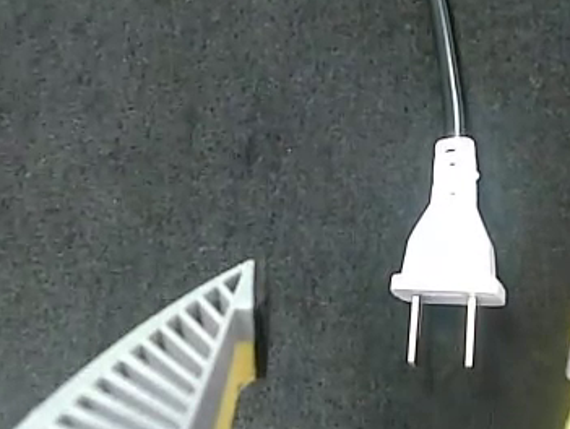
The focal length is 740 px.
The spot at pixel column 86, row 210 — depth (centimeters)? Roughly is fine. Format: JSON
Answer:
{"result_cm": 19}
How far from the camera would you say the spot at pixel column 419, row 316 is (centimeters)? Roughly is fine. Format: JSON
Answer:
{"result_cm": 18}
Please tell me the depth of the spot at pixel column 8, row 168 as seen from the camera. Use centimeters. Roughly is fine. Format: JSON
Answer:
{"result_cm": 19}
